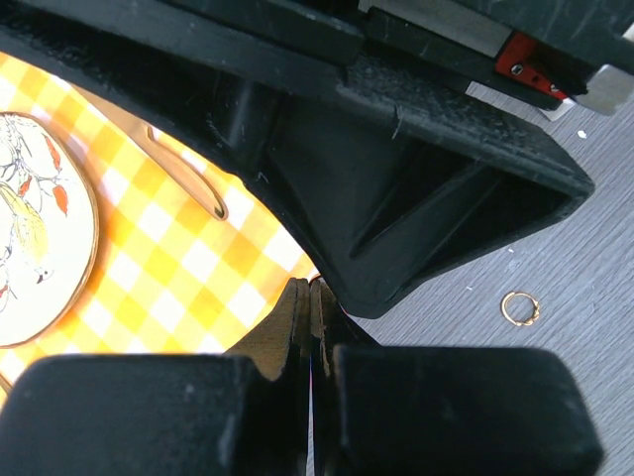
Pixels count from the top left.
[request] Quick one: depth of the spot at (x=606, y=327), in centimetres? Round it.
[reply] about 23 cm
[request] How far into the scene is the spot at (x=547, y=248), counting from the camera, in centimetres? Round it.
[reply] about 24 cm
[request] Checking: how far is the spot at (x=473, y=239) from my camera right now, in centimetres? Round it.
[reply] about 10 cm
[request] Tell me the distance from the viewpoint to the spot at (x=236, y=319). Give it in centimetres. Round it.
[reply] about 29 cm
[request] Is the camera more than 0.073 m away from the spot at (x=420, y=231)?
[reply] yes
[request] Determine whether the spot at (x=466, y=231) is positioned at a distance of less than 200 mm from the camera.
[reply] yes
